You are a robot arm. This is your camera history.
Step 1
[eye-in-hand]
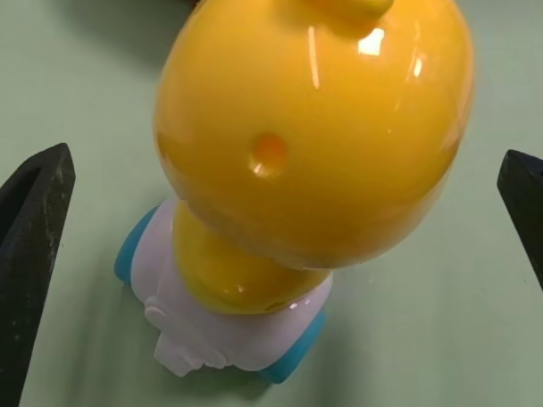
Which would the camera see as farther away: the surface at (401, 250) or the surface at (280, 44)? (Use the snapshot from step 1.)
surface at (401, 250)

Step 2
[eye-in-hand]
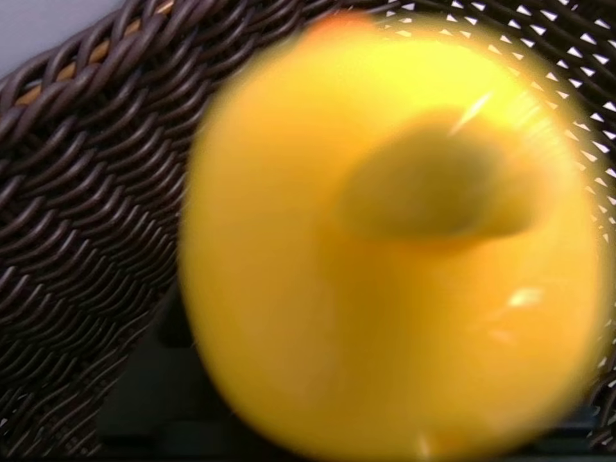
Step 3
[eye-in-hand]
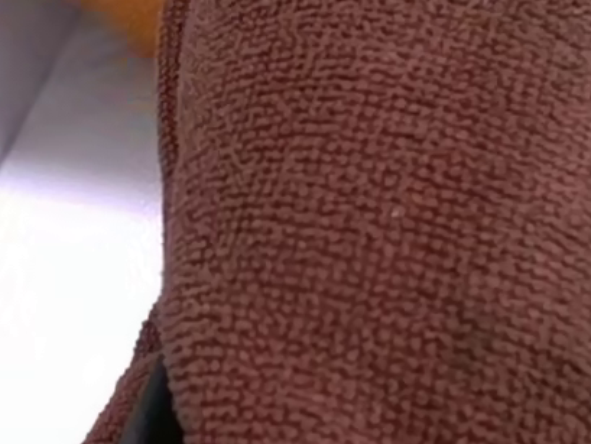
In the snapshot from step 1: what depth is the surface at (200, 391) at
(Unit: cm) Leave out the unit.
16.5

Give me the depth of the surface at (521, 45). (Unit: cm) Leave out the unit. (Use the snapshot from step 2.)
15.8

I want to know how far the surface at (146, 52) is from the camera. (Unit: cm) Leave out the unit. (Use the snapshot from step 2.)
10.4

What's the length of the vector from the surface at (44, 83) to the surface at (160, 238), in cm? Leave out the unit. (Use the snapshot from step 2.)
6.8

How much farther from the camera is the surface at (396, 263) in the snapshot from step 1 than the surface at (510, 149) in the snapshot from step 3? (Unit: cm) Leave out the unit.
10.5

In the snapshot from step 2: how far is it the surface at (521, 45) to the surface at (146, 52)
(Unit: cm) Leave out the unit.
13.4

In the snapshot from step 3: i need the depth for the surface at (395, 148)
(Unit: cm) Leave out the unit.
8.1

